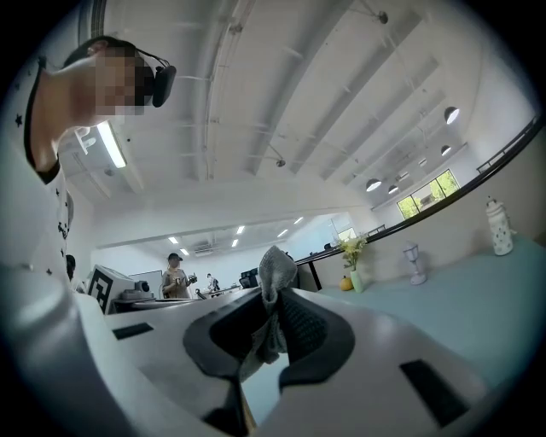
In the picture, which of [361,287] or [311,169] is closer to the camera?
[361,287]

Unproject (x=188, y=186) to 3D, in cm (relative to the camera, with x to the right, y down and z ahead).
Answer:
(-192.7, -80.3, 252.1)

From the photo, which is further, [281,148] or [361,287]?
[281,148]

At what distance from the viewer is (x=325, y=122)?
102.42 inches

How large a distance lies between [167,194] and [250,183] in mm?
1964

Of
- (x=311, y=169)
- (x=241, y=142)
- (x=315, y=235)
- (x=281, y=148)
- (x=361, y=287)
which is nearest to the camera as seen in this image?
(x=361, y=287)

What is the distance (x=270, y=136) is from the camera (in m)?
2.349

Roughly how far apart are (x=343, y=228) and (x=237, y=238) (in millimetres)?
4353

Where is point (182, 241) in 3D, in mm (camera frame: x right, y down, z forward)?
(-3515, 762, 4286)

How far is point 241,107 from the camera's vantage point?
1.764 meters

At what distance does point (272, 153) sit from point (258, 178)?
79.4 centimetres

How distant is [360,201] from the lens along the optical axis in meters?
5.050

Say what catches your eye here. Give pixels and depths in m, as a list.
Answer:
- grey cloth [271, 294]: 0.090 m

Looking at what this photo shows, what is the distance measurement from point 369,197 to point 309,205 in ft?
12.640

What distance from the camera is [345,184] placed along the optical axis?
506.8 centimetres

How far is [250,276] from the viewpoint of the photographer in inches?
121.07

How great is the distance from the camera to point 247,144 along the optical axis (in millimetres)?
2529

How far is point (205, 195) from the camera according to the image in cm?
260.5
